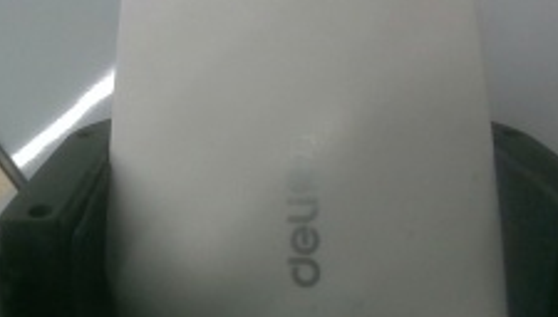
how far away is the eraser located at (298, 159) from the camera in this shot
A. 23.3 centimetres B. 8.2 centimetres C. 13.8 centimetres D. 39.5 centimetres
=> B
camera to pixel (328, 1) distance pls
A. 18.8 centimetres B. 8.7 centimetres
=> B
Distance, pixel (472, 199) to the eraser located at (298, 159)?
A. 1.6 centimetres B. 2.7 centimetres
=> B
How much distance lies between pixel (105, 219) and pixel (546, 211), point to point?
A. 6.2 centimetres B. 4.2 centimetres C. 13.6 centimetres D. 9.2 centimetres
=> A
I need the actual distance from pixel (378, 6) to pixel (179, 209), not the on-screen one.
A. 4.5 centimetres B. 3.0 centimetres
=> A
